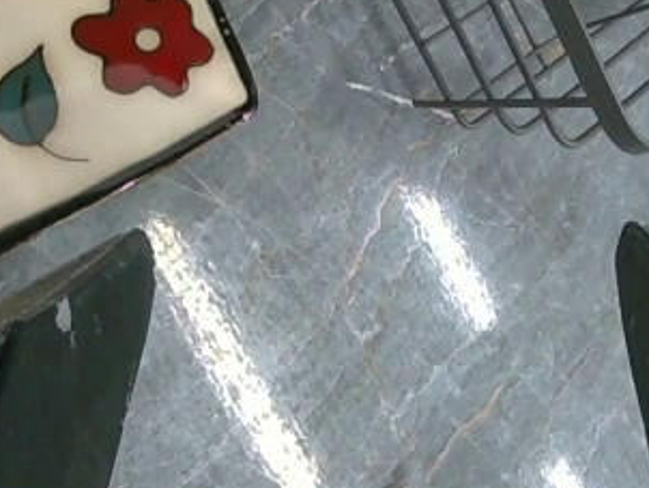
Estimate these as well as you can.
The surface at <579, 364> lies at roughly 0.406 m from the camera.
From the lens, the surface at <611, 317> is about 0.422 m away.
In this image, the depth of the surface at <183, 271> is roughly 0.301 m.
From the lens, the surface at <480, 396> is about 0.371 m away.
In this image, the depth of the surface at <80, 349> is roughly 0.120 m.
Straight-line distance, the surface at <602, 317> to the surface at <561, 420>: 0.057 m.
